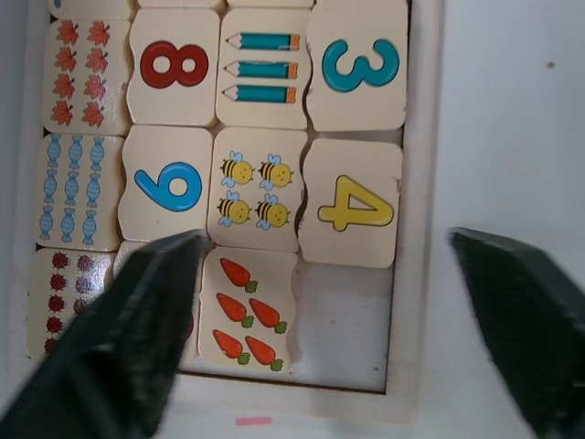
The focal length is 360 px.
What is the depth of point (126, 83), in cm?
10.7
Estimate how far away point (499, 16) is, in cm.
9.9
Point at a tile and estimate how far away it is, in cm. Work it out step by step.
Position in the image: (352, 177)
Edge pixels: (345, 264), (354, 141)
Size in pixels = √((354 - 345)² + (264 - 141)²) = 123 px
True size ≈ 3.5 cm
Depth = focal length × true size / size in pixels = 360 × 3.5 / 123 = 10.2 cm
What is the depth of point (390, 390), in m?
0.106
